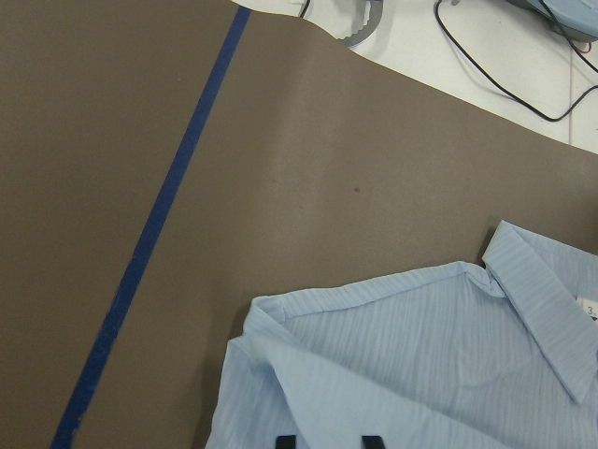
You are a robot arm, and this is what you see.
[INFO] closer one (the spot at (205, 413), the spot at (99, 16)): the spot at (205, 413)
[INFO] the spot at (519, 109) distance from lens: 53.1 cm
[INFO] the spot at (191, 273) z distance from camera: 26.3 cm
